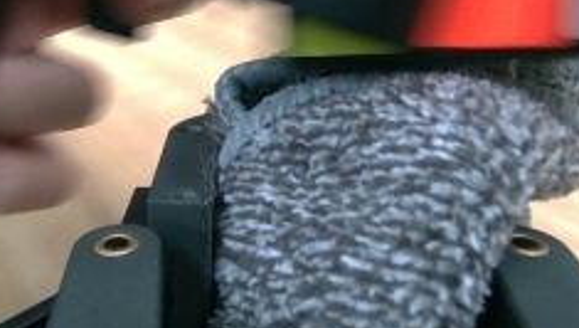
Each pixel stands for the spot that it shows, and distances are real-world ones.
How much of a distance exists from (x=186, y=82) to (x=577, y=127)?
232 millimetres

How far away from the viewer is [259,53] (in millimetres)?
319

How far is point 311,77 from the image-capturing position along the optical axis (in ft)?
0.309

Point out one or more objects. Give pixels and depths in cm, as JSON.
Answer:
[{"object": "grey towel cloth", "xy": [378, 237], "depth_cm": 8.0}]

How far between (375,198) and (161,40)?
0.926 feet

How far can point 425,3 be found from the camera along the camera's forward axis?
5.2cm

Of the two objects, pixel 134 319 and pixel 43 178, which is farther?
pixel 43 178

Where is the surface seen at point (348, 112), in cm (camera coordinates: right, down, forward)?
(1.0, -0.9, 8.9)

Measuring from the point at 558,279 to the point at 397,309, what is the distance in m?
0.028

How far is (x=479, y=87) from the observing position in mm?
85

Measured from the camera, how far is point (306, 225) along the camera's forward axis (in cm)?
8.6

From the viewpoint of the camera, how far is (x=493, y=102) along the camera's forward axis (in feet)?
0.280

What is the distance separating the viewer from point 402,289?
0.078 m

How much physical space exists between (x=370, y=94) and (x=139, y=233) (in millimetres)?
44

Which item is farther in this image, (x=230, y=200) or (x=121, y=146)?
(x=121, y=146)

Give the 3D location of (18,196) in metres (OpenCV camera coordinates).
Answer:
(-0.049, 0.006, 0.094)

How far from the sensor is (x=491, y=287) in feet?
0.287

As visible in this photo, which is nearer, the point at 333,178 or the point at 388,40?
the point at 388,40
